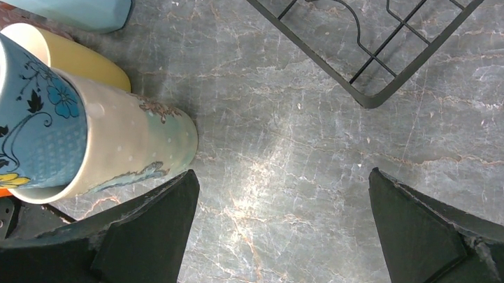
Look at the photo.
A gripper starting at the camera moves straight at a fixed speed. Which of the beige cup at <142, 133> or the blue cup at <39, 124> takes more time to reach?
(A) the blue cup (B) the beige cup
(B) the beige cup
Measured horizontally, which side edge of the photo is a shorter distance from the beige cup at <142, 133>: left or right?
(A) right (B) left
(B) left
